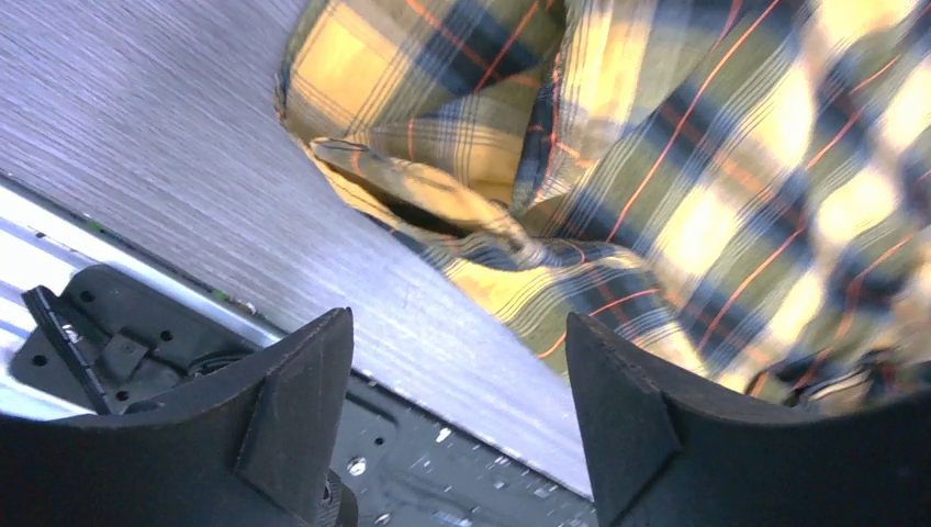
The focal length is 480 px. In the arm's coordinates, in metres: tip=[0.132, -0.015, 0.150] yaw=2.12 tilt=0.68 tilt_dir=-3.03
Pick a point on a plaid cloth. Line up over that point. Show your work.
Plaid cloth: at (645, 161)
Going straight down, the gripper lands at: (382, 236)
Offset right in the picture ≈ 0.179 m
Offset up in the picture ≈ 0.040 m
Picture right, in the arm's axes = (cos(yaw), sin(yaw)) = (cos(2.12), sin(2.12)) = (-0.522, 0.853)
Picture up, in the arm's axes = (-sin(yaw), cos(yaw)) = (-0.853, -0.522)
Move = offset right * picture right + offset up * picture up = 0.179 * (-0.522, 0.853) + 0.040 * (-0.853, -0.522) = (-0.128, 0.132) m
New position = tip + move = (0.132, -0.015) + (-0.128, 0.132) = (0.004, 0.117) m
Distance to move = sqrt((-0.128)^2 + 0.132^2) = 0.184 m
Lined up to begin with (within 0.02 m)? 0.184 >= 0.02, so no
